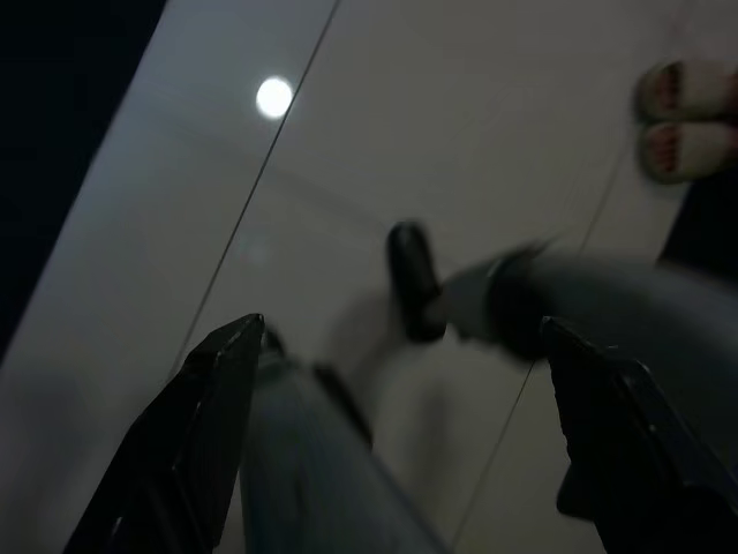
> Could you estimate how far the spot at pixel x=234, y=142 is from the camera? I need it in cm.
58.8 cm
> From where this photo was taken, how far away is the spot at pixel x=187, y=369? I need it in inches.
3.3 in
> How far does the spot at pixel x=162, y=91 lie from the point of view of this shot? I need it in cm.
54.7 cm
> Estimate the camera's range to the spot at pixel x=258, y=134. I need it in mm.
597 mm
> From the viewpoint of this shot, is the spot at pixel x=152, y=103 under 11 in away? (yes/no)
no
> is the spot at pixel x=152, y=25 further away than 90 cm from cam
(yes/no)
no
